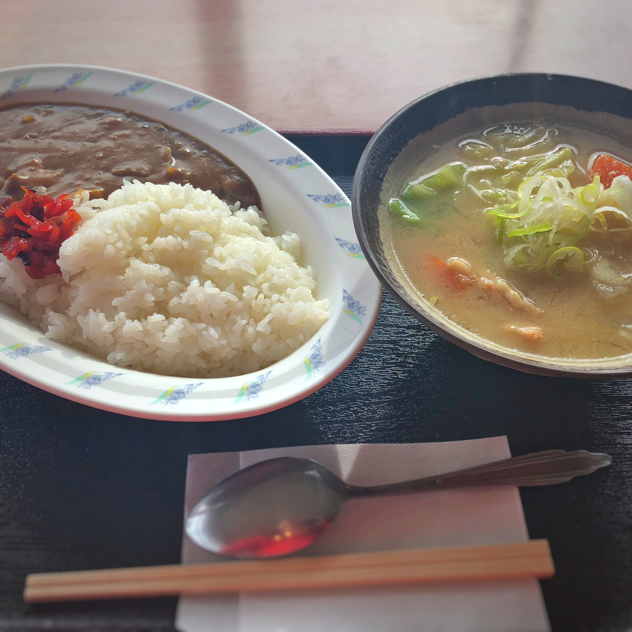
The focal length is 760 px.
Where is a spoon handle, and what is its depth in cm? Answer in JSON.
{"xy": [504, 473], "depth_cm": 31.5}
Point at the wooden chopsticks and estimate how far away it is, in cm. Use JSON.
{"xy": [297, 574], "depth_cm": 28.7}
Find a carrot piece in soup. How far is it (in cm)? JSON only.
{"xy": [450, 275], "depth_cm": 36.9}
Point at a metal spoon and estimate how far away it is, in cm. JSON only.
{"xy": [320, 494], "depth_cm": 30.7}
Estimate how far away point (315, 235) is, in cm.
39.4
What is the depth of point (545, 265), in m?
0.366
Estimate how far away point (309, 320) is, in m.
0.360
